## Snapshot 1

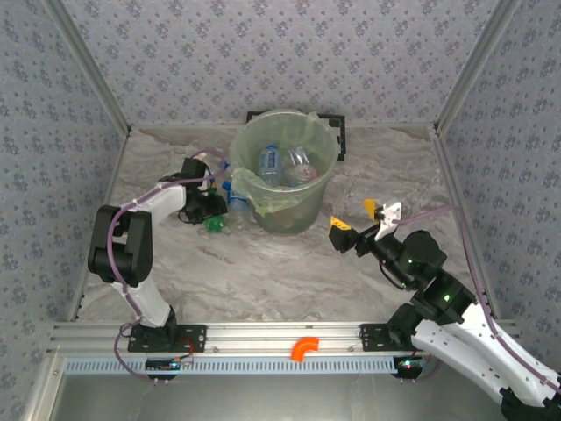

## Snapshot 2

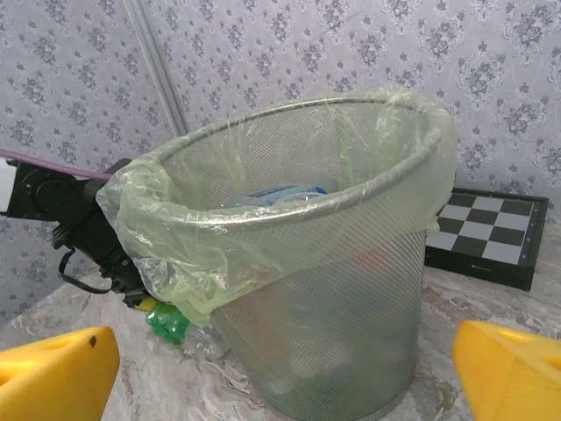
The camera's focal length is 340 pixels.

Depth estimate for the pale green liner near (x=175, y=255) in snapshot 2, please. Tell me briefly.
23.5 centimeters, roughly.

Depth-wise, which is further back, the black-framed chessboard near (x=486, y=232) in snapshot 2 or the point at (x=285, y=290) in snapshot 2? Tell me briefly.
That would be the black-framed chessboard near (x=486, y=232) in snapshot 2.

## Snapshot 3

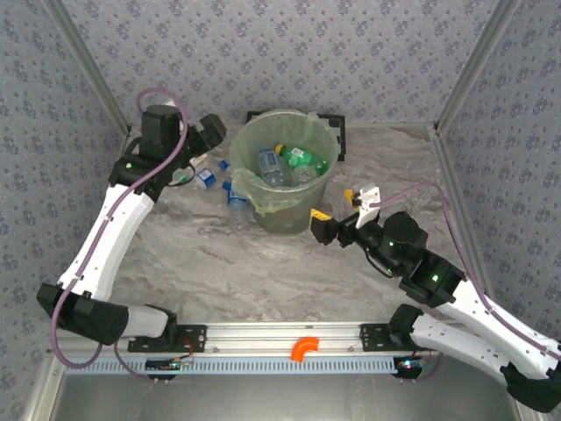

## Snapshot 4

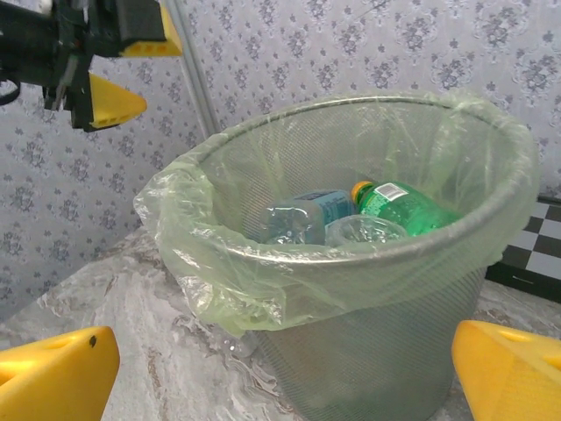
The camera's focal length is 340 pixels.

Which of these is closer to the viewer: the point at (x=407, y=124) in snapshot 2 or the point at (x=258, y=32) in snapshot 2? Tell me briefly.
The point at (x=407, y=124) in snapshot 2 sits closer.

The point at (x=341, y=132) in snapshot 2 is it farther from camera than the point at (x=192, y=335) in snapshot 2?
No.

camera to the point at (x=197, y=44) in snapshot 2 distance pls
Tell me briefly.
Roughly 78.9 centimeters from the viewpoint.

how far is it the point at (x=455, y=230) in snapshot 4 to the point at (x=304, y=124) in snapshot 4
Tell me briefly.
Roughly 24.8 centimeters.

